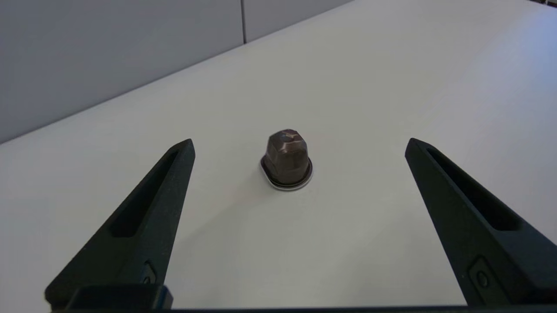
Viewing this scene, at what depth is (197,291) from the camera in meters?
0.149

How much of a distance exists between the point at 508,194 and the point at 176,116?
254 millimetres

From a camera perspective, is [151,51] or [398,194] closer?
[398,194]

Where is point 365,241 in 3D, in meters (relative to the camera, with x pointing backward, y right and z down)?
(-0.167, 0.050, 0.049)

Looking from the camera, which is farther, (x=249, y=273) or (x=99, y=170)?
(x=99, y=170)

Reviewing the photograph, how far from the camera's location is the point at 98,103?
0.813ft

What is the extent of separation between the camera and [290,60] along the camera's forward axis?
300 mm

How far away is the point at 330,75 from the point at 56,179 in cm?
24.3

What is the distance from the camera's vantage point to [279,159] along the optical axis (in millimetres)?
167

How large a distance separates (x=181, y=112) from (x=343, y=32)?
0.225m

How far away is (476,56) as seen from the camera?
0.304 meters

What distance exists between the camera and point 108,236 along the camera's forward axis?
7.1 cm

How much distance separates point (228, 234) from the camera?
0.559 feet

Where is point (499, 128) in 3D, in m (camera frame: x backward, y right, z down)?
(-0.227, 0.177, -0.026)

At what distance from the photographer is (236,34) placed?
0.309 meters

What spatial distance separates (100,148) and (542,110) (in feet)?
1.207

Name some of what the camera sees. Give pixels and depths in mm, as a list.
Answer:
- coffee capsule (287, 158): 166 mm

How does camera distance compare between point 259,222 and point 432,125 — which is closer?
point 259,222
